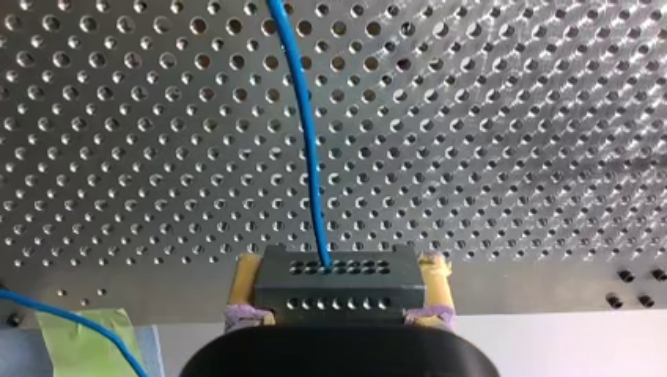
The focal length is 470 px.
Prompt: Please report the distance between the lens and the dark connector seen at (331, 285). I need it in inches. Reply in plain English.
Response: The z-distance from the camera to the dark connector seen at (331, 285) is 3.9 inches.

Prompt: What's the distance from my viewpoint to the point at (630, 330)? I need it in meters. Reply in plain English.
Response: The z-distance from the camera to the point at (630, 330) is 0.426 meters.

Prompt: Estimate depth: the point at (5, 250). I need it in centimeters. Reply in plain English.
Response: The z-distance from the camera to the point at (5, 250) is 33.8 centimeters.

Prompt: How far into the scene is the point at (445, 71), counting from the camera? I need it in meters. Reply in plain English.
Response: In camera coordinates, the point at (445, 71) has a depth of 0.292 meters.

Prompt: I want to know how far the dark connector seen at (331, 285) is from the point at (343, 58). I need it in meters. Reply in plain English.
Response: Taking depth into account, the dark connector seen at (331, 285) and the point at (343, 58) are 0.214 meters apart.

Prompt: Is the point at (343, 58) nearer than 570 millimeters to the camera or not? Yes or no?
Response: Yes.

